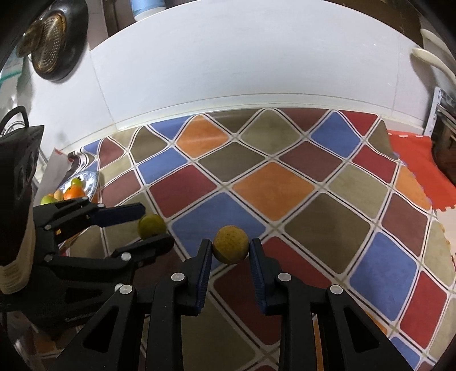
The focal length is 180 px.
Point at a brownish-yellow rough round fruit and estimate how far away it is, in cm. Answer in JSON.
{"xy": [230, 246], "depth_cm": 10.9}
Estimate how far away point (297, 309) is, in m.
0.06
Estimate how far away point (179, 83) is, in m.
0.24
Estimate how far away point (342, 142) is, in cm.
22.1
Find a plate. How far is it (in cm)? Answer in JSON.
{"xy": [89, 177], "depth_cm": 25.5}
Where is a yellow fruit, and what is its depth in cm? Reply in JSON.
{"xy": [151, 224], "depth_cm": 14.3}
